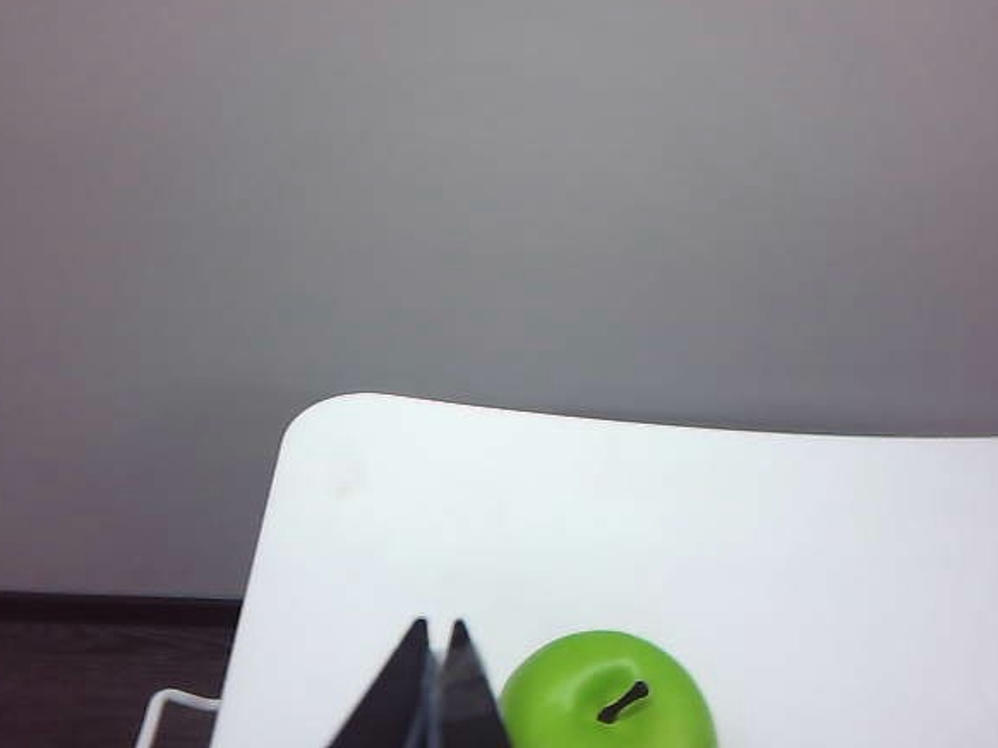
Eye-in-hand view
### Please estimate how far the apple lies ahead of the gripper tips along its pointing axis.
around 4.4 inches

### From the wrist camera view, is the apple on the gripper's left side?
no

